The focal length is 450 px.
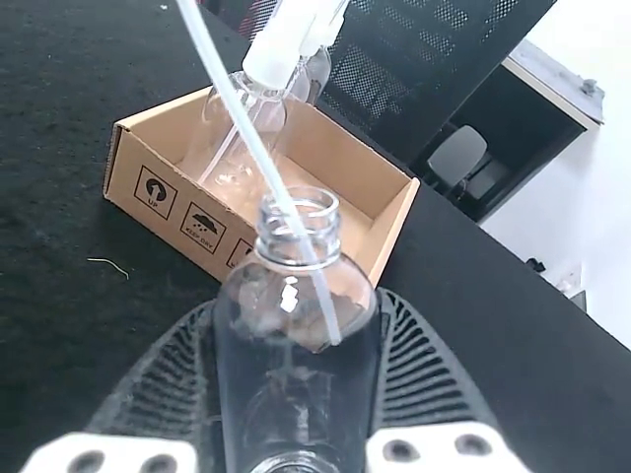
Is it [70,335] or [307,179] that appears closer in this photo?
[70,335]

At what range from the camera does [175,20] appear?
0.432 metres

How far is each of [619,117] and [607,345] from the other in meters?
1.219

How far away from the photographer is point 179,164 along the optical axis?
29.4 cm

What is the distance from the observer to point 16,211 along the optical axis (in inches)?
8.89

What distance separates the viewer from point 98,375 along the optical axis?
0.194 metres

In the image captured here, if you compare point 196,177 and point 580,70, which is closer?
point 196,177

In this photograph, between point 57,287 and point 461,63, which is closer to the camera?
point 57,287

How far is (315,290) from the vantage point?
9.9 centimetres

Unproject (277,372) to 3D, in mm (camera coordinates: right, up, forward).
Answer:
(-7, -31, 98)

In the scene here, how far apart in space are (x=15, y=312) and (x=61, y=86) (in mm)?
175

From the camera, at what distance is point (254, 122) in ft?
0.742

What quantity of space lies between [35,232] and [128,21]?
0.825ft

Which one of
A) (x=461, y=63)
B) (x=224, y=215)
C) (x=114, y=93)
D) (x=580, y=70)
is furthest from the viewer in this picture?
(x=580, y=70)

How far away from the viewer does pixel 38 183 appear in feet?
0.796

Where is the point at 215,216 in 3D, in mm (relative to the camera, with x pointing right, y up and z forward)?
(-50, 8, 232)

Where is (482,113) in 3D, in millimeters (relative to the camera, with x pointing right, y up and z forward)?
(527, 362, 1379)

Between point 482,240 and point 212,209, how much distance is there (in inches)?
11.80

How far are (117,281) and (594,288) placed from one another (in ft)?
4.177

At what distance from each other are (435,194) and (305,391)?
38.4cm

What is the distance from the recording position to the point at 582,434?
31.9cm

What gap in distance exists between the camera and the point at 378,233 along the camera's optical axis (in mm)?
309

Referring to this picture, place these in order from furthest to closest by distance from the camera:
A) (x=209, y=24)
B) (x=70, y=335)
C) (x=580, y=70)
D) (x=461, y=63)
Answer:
(x=580, y=70)
(x=461, y=63)
(x=209, y=24)
(x=70, y=335)
